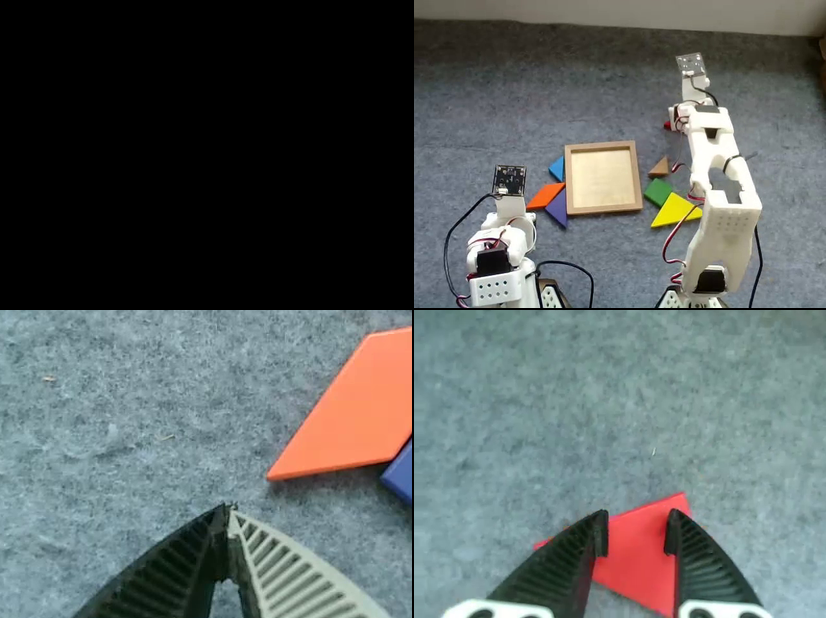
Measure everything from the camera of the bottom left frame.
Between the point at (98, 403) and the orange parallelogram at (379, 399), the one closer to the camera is the orange parallelogram at (379, 399).
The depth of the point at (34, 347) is 0.155 meters.
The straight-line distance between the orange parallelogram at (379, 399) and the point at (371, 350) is 0.013 meters.
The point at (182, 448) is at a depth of 0.141 meters.
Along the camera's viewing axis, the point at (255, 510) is 0.136 meters out.
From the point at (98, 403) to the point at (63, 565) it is 0.050 meters.
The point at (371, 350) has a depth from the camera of 0.122 meters.
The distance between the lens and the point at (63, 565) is 0.146 meters.
